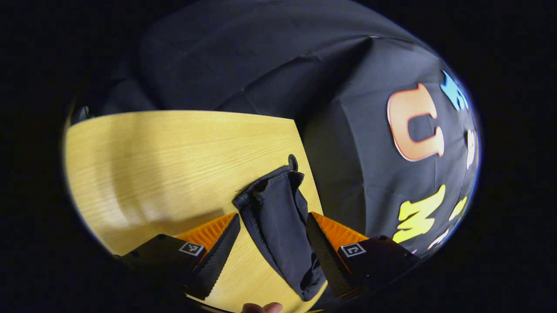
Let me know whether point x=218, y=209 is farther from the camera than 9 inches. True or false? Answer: False
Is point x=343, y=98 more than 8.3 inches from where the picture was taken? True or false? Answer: True
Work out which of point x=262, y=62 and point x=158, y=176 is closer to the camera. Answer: Point x=158, y=176
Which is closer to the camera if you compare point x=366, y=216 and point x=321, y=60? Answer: Point x=321, y=60
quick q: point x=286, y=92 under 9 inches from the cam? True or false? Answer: False
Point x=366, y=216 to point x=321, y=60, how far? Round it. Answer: About 27 inches
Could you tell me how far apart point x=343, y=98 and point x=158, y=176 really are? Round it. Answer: About 19 inches
